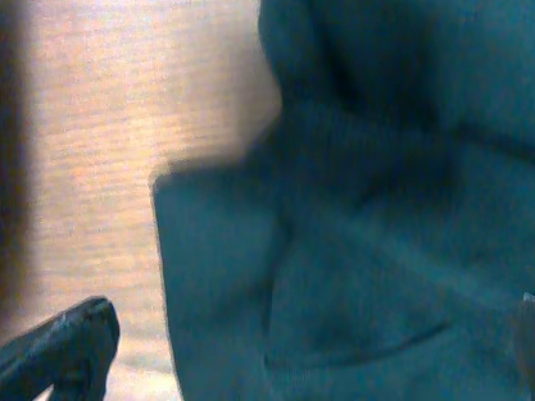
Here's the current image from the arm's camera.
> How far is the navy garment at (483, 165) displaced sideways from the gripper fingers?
Right 8.1 cm.
